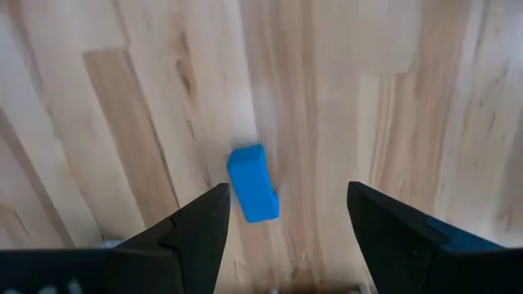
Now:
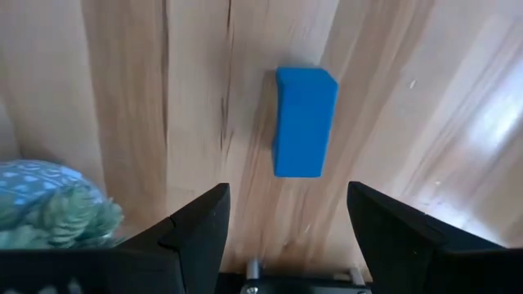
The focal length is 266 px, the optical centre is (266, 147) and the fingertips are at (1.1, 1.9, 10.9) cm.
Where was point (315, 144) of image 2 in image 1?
[264, 195]
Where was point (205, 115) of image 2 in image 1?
[198, 191]
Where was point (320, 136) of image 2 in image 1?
[265, 190]
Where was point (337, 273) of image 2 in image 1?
[349, 290]
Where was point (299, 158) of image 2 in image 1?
[258, 207]
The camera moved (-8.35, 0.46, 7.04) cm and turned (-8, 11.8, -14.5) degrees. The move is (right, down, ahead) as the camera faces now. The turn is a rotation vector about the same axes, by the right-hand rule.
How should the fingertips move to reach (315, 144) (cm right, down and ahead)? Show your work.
Match in image 1: (264, 195)
Lens distortion: small
Without the rotation = (264, 195) rotated by (8, -11.8, 14.5) degrees = (202, 149)
Disparity in x = 202 - 315 = -113 px
Pixels from centre = 202 - 266 = -64 px
Depth = (focal length * move right - pixels from centre * move ahead) / disparity = (266 * (-8.35) - (-64) * 7.04) / (-113) = (-2221.1 - (-450.56)) / (-113) = -1770.54 / (-113) = 15.7 cm
Right of the camera = (x - centre x) * depth / focal length = (315 - 266) * 15.7 / 266 = 2.9 cm
Down from the camera = (y - centre y) * depth / focal length = (144 - 147) * 15.7 / 266 = -0.2 cm
Offset = (right, down, depth) - fingertips = (2.9, -0.2, 15.7) - (1.1, 1.9, 10.9) = (1.8, -2.1, 4.8) cm
Between the fingers? no
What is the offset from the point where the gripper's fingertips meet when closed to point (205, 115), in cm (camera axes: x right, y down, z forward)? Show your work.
Match in image 1: (198, 191)
Lens distortion: small
Without the rotation = (198, 191) rotated by (8, -11.8, 14.5) degrees = (132, 129)
Disparity in x = 132 - 205 = -73 px
Pixels from centre = 132 - 266 = -134 px
Depth = (focal length * move right - pixels from centre * move ahead) / disparity = (266 * (-8.35) - (-134) * 7.04) / (-73) = (-2221.1 - (-943.36)) / (-73) = -1277.74 / (-73) = 17.5 cm
Right of the camera = (x - centre x) * depth / focal length = (205 - 266) * 17.5 / 266 = -4.0 cm
Down from the camera = (y - centre y) * depth / focal length = (115 - 147) * 17.5 / 266 = -2.1 cm
Offset = (right, down, depth) - fingertips = (-4.0, -2.1, 17.5) - (1.1, 1.9, 10.9) = (-5.1, -4.0, 6.6) cm
Between the fingers? no
